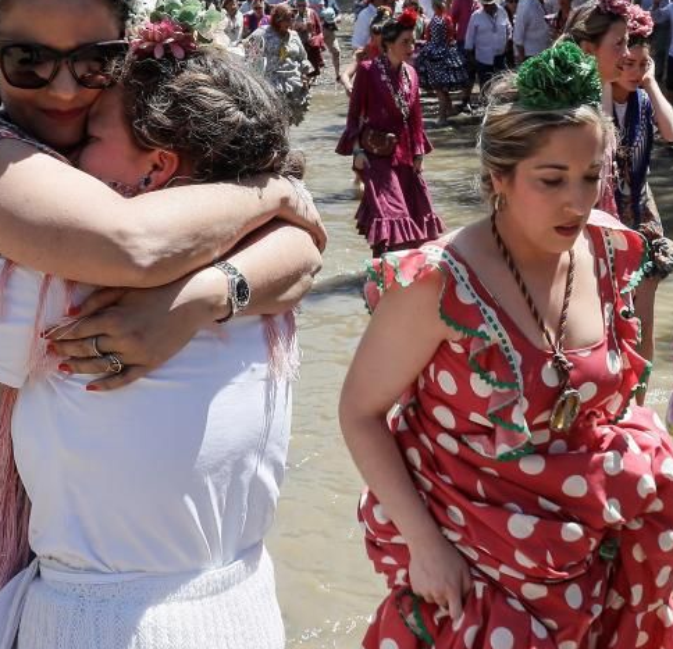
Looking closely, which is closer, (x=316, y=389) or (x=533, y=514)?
(x=533, y=514)

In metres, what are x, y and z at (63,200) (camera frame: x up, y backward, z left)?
(0.16, -1.56, 0.36)

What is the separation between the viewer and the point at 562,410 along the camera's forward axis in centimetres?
235

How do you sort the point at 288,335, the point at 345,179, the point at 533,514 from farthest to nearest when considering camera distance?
the point at 345,179 > the point at 533,514 > the point at 288,335

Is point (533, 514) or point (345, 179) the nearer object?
point (533, 514)

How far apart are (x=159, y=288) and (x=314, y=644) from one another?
8.24 ft

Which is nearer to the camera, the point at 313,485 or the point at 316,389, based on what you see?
the point at 313,485

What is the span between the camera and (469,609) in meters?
2.41

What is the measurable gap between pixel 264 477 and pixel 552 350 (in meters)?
0.85

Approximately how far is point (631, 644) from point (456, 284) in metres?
0.88

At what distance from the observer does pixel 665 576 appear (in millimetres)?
2480

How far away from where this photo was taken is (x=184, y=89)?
68.0 inches

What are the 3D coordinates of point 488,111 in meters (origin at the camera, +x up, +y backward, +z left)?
(0.45, -2.47, -0.32)

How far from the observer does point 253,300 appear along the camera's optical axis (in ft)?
5.80

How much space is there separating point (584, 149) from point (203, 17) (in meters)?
0.90

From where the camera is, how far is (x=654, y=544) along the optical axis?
246 cm

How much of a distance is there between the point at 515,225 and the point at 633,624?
0.90m

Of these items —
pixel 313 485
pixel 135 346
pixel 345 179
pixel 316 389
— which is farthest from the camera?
pixel 345 179

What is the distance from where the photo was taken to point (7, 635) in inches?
65.9

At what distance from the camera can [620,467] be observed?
241 centimetres

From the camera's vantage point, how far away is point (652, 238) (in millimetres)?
4583

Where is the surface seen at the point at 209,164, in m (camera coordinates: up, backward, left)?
(0.24, -1.78, 0.19)

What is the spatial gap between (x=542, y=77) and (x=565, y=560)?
0.98m
